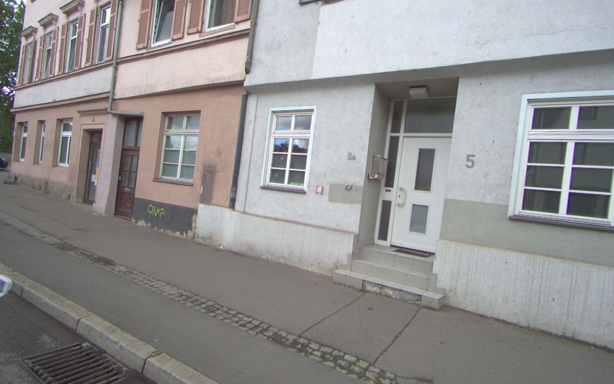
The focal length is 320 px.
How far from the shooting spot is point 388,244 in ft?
20.5

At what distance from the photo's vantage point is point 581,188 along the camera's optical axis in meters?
4.13

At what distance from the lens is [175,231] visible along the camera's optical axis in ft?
26.6

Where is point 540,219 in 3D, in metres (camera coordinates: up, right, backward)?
(-0.25, 3.16, -4.30)

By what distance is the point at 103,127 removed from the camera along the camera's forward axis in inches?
403

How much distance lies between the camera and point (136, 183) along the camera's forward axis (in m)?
9.10

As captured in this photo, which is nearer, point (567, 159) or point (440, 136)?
point (567, 159)

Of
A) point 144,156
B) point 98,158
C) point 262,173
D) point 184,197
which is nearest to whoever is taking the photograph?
point 262,173

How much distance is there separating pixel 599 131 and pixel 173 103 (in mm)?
8709

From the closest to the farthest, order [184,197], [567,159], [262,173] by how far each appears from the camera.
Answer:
[567,159] < [262,173] < [184,197]

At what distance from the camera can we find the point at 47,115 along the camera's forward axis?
1310 cm

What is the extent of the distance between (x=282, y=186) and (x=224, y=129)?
2049mm

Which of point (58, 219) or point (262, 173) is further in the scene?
point (58, 219)

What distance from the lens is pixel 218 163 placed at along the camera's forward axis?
745cm

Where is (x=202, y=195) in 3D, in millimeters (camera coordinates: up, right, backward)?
(130, -2567, -7685)

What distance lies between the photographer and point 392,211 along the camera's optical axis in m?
6.23

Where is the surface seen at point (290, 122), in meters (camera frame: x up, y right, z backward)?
(1.64, -0.39, -6.91)

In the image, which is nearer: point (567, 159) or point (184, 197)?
point (567, 159)

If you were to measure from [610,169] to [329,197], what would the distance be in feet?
12.9

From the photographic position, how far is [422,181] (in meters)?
7.27

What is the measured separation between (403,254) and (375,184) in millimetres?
1363

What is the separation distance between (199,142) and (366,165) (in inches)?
174

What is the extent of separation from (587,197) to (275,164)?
5.33m
